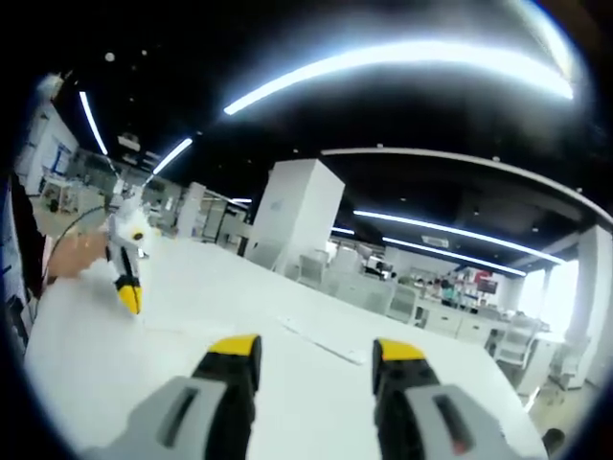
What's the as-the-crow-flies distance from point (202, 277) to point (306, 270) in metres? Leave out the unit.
2.29
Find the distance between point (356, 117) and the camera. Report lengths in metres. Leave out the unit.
2.19
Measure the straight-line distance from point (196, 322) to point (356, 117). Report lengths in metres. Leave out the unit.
2.73
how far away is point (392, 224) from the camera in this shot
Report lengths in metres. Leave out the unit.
4.84
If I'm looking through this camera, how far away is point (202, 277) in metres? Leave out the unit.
0.66
